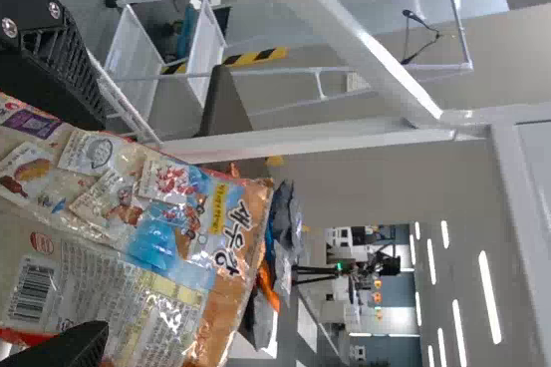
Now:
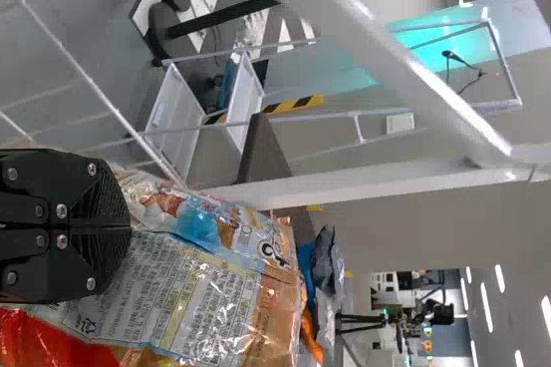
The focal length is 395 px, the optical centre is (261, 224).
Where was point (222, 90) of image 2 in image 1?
[182, 38]
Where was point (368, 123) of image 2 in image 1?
[329, 79]
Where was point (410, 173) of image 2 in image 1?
[357, 130]
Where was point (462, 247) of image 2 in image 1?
[412, 204]
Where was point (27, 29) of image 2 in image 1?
out of view
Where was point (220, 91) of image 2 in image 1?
[180, 39]
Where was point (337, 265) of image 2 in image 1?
[294, 219]
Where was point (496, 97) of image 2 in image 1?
[450, 60]
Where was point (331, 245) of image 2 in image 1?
[289, 199]
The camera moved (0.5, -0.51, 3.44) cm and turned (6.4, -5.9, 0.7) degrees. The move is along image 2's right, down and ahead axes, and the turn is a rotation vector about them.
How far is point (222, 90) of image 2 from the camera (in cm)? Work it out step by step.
In image 1: (182, 38)
Lens distortion: small
With the camera's turn undone = (182, 38) rotated by (-6.4, 5.9, -0.7) degrees = (224, 92)
Shift in x = 224 - 222 = 2 px, too small to triangulate
Depth by eye ≈ 256.2 cm
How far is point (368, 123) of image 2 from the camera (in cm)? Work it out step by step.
In image 1: (329, 79)
Lens distortion: small
With the camera's turn undone = (329, 79) rotated by (-6.4, 5.9, -0.7) degrees = (367, 124)
Shift in x = 367 - 368 = -1 px, too small to triangulate
Depth by eye ≈ 175.4 cm
